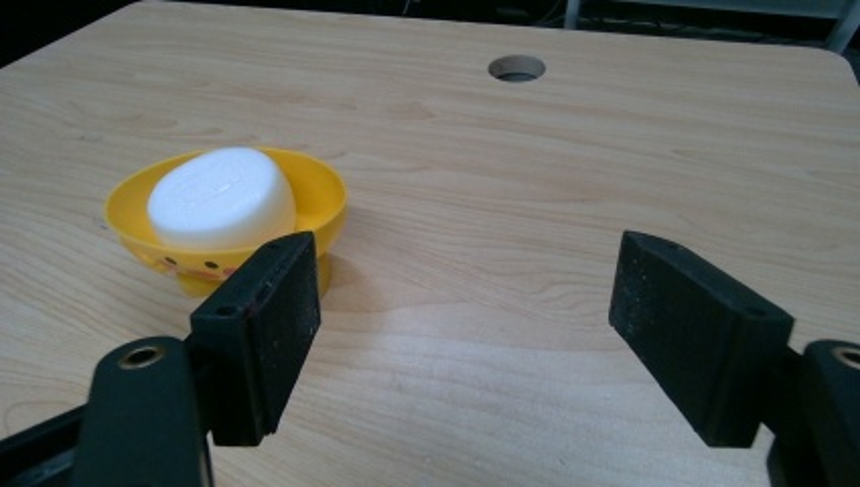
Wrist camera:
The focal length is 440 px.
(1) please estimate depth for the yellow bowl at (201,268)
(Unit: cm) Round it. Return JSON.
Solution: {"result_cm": 20}
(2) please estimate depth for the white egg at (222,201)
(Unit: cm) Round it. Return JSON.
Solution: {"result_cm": 20}
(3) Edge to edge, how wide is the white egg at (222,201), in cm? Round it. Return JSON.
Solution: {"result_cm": 6}
